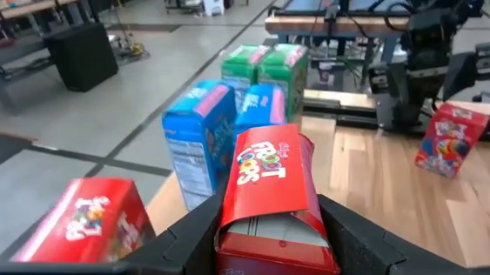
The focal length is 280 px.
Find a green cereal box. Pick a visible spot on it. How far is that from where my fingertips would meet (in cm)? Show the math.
Where the fingertips would meet: pixel (271, 208), depth ~ 11.0 cm
Green cereal box: pixel (238, 69), depth ~ 32.8 cm
Ahead = object depth - fingertip depth = 32.8 - 11.0 = 21.8 cm
Right of the fingertips ~ -1.8 cm
Down from the fingertips ~ -12.4 cm
Straight-line distance = sqrt(ahead**2 + right**2 + down**2) = sqrt(21.8**2 + (-1.8)**2 + (-12.4)**2) = 25.1 cm
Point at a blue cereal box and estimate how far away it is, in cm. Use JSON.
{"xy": [198, 118], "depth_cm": 23.2}
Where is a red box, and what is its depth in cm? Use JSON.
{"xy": [96, 227], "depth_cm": 14.8}
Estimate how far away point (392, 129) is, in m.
0.64
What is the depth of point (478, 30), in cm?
349.3
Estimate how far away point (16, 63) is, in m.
3.01
